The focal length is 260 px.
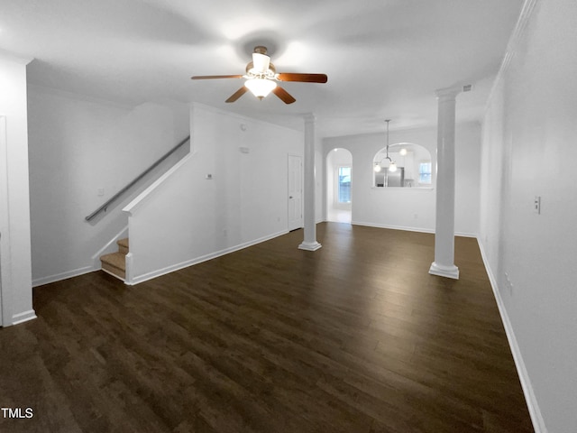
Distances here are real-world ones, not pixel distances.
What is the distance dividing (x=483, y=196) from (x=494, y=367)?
4.01 m

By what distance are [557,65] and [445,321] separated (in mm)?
2176

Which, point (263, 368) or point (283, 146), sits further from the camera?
point (283, 146)

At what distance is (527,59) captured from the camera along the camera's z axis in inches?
77.8

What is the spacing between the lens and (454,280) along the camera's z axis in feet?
11.9

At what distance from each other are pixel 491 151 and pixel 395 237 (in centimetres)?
286

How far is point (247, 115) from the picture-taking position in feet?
16.9

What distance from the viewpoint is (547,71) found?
1.55m

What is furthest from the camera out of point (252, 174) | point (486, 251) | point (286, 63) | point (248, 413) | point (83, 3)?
point (252, 174)

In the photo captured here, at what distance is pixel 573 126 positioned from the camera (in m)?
1.20

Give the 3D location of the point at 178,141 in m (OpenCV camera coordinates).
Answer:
(-2.18, -1.48, 5.16)

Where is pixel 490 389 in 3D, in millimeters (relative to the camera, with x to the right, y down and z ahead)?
(1337, 1140, 1729)

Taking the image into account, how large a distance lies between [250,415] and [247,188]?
4.32 m

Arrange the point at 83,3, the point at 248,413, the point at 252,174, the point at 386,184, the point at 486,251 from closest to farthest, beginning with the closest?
1. the point at 248,413
2. the point at 83,3
3. the point at 486,251
4. the point at 252,174
5. the point at 386,184

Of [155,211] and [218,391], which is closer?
[218,391]

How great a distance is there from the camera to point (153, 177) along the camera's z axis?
16.0 feet

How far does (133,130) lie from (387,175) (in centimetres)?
861

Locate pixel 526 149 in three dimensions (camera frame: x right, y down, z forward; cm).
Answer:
(178, -50, 196)

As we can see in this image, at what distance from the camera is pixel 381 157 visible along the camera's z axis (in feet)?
33.4

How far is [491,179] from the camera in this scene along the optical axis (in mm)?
3771

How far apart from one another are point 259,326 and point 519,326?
84.3 inches

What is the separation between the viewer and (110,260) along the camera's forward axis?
4.00 meters
